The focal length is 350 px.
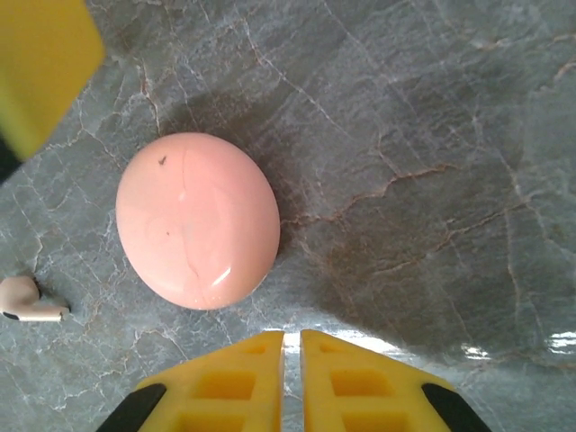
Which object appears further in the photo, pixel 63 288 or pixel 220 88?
pixel 63 288

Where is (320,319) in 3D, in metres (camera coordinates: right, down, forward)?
(0.009, 0.032, 0.104)

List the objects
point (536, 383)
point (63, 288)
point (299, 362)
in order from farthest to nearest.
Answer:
point (63, 288), point (299, 362), point (536, 383)

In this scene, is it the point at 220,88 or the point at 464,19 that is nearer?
the point at 464,19

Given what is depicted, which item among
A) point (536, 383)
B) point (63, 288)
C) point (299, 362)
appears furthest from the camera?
point (63, 288)

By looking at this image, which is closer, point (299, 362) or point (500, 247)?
point (500, 247)

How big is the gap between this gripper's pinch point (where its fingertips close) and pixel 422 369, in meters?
0.037

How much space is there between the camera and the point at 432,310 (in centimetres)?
9.1

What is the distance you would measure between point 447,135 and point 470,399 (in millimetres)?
70

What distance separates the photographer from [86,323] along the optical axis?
0.148m

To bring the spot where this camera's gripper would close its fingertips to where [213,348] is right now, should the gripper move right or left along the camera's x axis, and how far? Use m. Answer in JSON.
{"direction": "left", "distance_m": 0.028}

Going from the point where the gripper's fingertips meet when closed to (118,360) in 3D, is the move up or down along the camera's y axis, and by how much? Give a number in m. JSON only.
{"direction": "down", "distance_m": 0.027}

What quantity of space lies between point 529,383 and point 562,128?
2.42 inches

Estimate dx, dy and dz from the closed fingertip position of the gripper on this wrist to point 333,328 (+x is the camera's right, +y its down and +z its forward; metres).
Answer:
(0.012, -0.001, 0.010)

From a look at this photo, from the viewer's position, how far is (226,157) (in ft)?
0.280

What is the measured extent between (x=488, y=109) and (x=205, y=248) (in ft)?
0.237

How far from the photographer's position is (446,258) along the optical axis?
87mm

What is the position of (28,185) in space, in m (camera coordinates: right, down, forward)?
(-0.107, -0.011, 0.141)

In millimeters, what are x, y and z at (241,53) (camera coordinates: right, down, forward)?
(-13, -43, 94)

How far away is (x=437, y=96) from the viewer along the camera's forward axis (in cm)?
7.9

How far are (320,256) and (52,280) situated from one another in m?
0.123

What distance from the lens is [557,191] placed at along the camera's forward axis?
7.5cm

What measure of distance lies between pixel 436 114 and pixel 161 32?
0.080 metres

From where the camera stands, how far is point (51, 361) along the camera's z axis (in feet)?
0.544

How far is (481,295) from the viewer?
0.086 meters

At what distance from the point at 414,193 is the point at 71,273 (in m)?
0.138

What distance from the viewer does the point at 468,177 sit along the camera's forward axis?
0.264 feet
